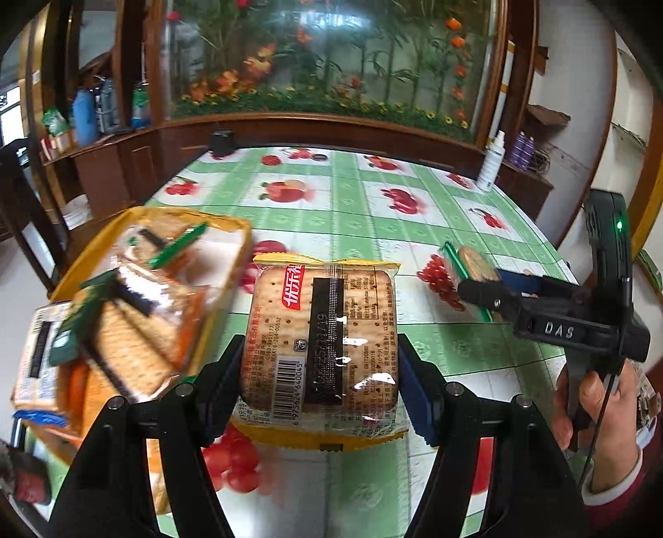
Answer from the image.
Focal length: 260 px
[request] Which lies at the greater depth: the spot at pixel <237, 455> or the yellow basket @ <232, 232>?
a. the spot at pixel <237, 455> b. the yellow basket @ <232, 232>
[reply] b
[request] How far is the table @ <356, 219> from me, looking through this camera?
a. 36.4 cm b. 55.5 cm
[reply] a
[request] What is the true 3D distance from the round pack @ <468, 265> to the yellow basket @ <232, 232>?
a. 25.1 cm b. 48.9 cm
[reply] a
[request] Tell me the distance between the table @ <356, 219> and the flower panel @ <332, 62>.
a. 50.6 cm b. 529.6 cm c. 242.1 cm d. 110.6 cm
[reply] d
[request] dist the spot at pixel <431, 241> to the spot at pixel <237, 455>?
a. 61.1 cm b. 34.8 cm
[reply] b
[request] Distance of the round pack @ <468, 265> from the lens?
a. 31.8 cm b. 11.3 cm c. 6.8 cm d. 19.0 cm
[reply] d
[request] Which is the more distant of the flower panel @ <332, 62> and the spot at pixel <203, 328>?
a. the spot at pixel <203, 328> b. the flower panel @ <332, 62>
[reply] b
